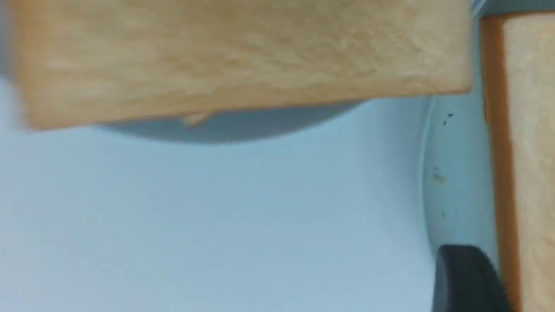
> Compare point column 101, row 128 with point column 133, row 62: which one is closer to the camera? Return JSON.
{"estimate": "point column 133, row 62"}
> From where this photo was taken, how far away is point column 484, row 187, in mm? Return JSON.
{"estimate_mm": 222}
> Please report the distance between the lens and point column 283, row 103. Measure in mm. Return JSON.
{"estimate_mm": 153}
> How long would a straight line from point column 101, row 128 to point column 283, row 103 be, in mm? Return JSON.
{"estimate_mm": 71}
> Need depth of point column 330, row 21 from the camera. Measure in mm. Return JSON.
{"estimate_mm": 148}
> is point column 501, row 94 closer than 110 millimeters to the camera
Return JSON.
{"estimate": false}
> distance camera point column 309, row 225
Measure in mm. Return JSON.
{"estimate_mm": 220}
